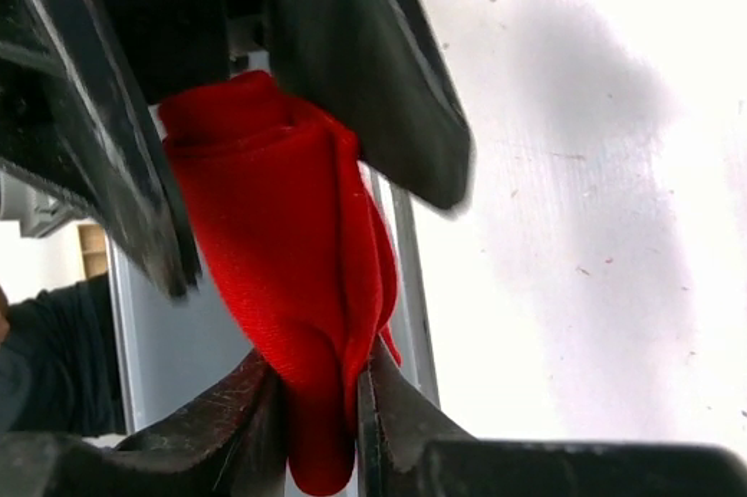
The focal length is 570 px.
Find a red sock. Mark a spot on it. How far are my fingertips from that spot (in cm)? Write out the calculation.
Where the fingertips would meet: pixel (326, 337), depth ≈ 14.9 cm
Red sock: pixel (288, 226), depth ≈ 9.7 cm
Forward = object depth - fingertip depth = 9.7 - 14.9 = -5.2 cm
Right of the fingertips ≈ -0.5 cm
Down from the fingertips ≈ -2.5 cm
Straight-line distance = √(forward² + right² + down²) = √((-5.2)² + (-0.5)² + (-2.5)²) = 5.8 cm
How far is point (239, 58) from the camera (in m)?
0.148
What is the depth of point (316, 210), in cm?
9.7
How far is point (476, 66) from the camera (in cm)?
33.1
